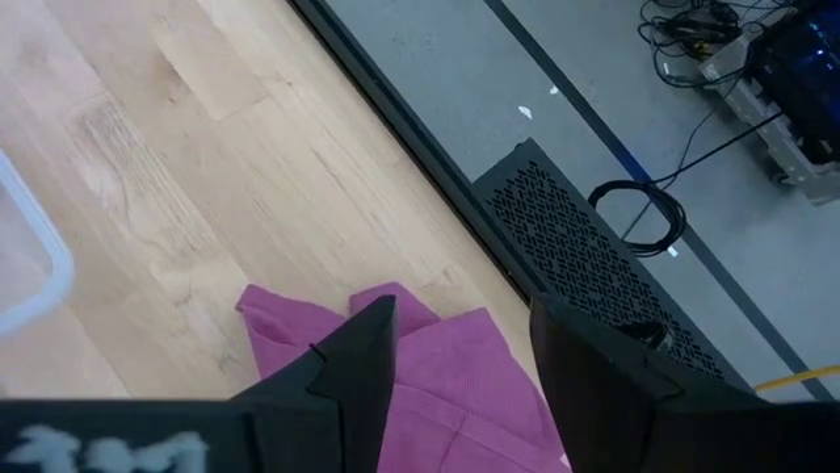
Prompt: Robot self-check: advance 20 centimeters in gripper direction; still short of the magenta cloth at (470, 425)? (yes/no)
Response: no

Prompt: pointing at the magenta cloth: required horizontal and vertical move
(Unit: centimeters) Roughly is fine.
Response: The gripper is lined up with the magenta cloth once it moves 2 centimeters right and 14 centimeters down.

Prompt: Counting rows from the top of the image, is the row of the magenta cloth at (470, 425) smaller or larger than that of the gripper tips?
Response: The row number is larger for the magenta cloth at (470, 425).

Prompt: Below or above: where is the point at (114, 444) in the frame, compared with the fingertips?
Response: In the frame, the point at (114, 444) is below the fingertips.

